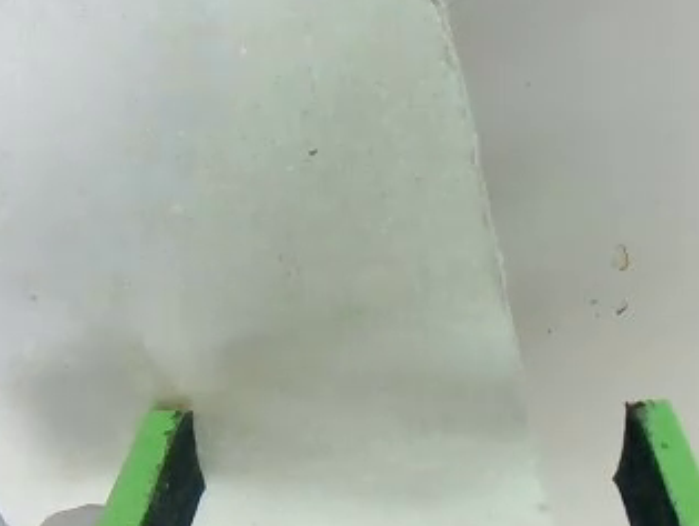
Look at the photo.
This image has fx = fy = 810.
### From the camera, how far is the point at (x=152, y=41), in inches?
4.4 in.

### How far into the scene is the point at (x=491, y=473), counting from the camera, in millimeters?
159 mm.

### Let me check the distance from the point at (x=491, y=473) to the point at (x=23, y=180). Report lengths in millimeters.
105 mm.

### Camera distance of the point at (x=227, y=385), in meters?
0.151 m.

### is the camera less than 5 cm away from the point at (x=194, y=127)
No.

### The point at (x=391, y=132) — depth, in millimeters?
123 mm.

